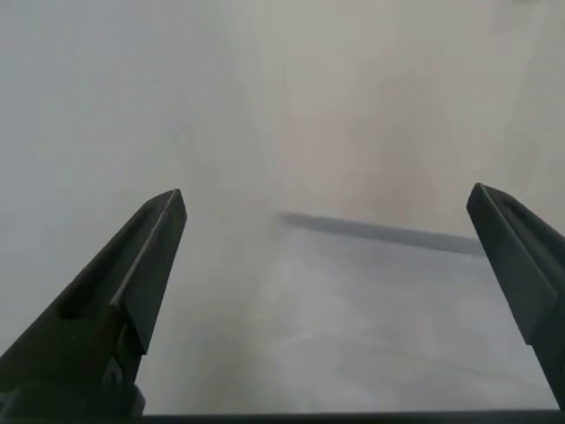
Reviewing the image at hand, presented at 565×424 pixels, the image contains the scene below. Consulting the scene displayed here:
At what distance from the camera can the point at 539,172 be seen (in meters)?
0.573

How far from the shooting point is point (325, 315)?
780 millimetres

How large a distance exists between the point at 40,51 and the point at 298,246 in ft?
2.146

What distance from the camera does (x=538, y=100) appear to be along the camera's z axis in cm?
49.7

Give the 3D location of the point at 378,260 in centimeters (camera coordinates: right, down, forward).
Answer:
(21.8, 11.0, 85.8)

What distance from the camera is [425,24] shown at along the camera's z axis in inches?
18.73

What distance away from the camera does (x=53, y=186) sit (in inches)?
14.79

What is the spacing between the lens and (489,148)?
22.49 inches

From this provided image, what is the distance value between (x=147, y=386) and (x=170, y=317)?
0.097 meters

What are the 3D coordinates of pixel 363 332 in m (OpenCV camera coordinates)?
(0.159, 0.237, 0.744)

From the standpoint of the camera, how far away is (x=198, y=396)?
0.643m

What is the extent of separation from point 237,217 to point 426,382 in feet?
1.465

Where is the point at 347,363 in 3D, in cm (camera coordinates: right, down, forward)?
(12.3, 28.3, 70.9)

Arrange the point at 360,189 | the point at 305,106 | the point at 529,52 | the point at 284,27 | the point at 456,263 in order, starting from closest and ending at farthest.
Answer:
the point at 529,52 → the point at 284,27 → the point at 305,106 → the point at 360,189 → the point at 456,263

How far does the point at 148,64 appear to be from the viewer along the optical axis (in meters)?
0.461

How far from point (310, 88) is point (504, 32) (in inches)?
10.63

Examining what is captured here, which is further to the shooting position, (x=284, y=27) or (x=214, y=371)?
(x=214, y=371)

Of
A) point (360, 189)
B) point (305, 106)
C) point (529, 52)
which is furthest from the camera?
point (360, 189)

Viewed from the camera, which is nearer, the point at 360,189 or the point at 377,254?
the point at 360,189

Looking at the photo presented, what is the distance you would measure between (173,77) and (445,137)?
0.403 m

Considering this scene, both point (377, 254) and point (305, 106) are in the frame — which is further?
point (377, 254)

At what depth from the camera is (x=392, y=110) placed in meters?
0.577

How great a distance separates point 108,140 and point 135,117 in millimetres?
47
